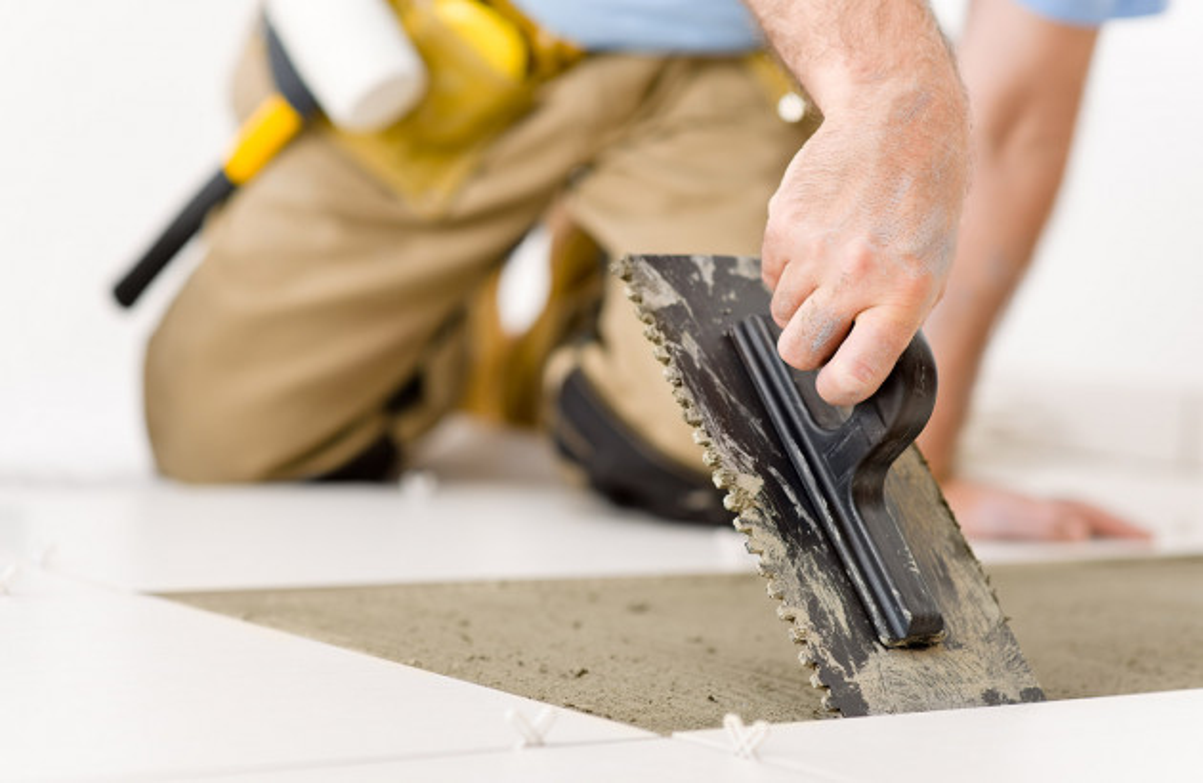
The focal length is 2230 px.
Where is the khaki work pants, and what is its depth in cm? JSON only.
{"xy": [403, 275], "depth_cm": 186.2}
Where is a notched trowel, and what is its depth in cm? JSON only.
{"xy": [831, 501], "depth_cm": 107.0}
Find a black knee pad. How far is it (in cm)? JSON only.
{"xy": [629, 461], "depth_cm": 177.6}
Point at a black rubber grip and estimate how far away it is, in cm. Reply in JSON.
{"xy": [856, 472], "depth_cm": 105.7}
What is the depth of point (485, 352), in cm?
240.5
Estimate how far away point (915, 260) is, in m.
1.017
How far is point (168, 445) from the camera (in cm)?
194.1
